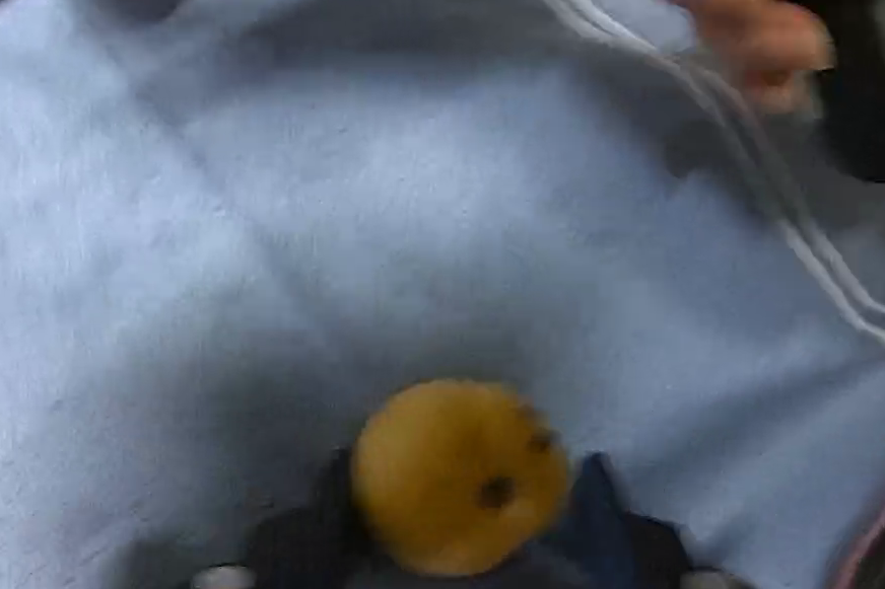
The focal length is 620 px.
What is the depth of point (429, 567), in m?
0.106
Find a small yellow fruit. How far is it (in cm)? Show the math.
Pixel: (460, 471)
Opposite edges: (373, 534), (536, 413)
Apparent size = √((536 − 373)² + (534 − 413)²) = 203 px
True size ≈ 3.7 cm
Depth = focal length × true size / apparent size = 620 × 3.7 / 203 = 11.3 cm
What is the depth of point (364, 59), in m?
0.170
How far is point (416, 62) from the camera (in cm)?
17.5
